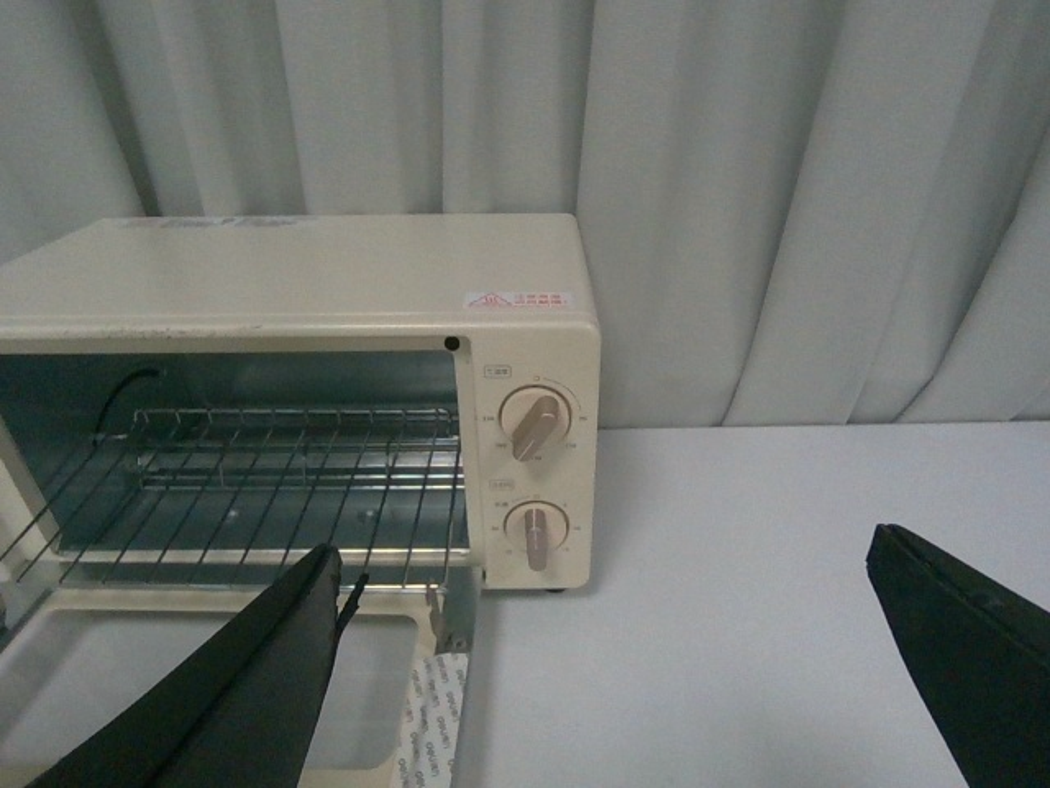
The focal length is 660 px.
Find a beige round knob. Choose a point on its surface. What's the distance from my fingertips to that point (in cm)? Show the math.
Where the fingertips would meet: pixel (577, 548), depth ≈ 10.0 cm
Beige round knob: pixel (534, 414), depth ≈ 32.7 cm
Ahead = object depth - fingertip depth = 32.7 - 10.0 = 22.7 cm
Right of the fingertips ≈ -0.4 cm
Down from the fingertips ≈ -1.6 cm
Total distance = sqrt(ahead^2 + right^2 + down^2) = sqrt(22.7^2 + (-0.4)^2 + (-1.6)^2) = 22.8 cm
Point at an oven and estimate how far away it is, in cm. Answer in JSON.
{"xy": [235, 394], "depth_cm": 52.5}
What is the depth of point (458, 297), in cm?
33.7
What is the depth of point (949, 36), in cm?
39.8
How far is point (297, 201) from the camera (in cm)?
48.8
